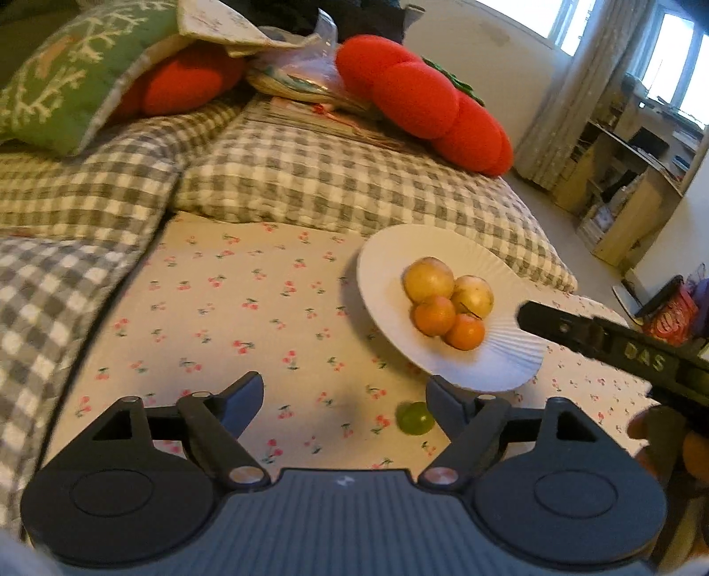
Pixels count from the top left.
Q1. Which has the larger depth value, the white plate at (381, 275) or the green grape at (414, 418)? Reply in plain English.
A1. The white plate is farther.

Q2. From where the camera is, is pixel (122, 443) the more distant one compared to pixel (526, 260)? True or false?
A2. False.

Q3. Depth reading at the grey checked quilt at (310, 177)? Reply in plain English.
A3. The camera is 35.9 cm from the grey checked quilt at (310, 177).

